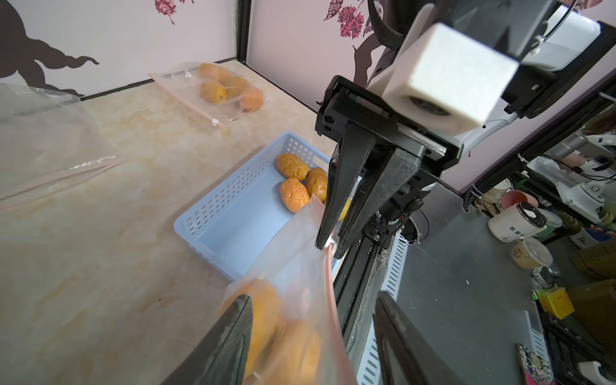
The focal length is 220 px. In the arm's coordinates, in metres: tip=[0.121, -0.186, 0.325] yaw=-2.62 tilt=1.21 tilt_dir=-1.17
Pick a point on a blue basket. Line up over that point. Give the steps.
Blue basket: at (229, 225)
Where the gripper would land: (250, 363)
Error right in the picture ~ -0.078 m
Error up in the picture ~ 0.207 m
Picture right, in the arm's axes = (cos(yaw), sin(yaw)) = (cos(-2.62), sin(-2.62)) = (-0.867, -0.498)
Picture up, in the arm's axes = (-sin(yaw), cos(yaw)) = (0.498, -0.867)
Move = error right * picture right + error up * picture up = -0.078 * (-0.867, -0.498) + 0.207 * (0.498, -0.867) = (0.171, -0.141) m
Target = tip + move = (0.121, -0.186) + (0.171, -0.141) = (0.292, -0.327) m
Distance to move = sqrt(0.171**2 + (-0.141)**2) = 0.222 m
Lined up before moving (within 0.02 m)? 0.222 >= 0.02, so no
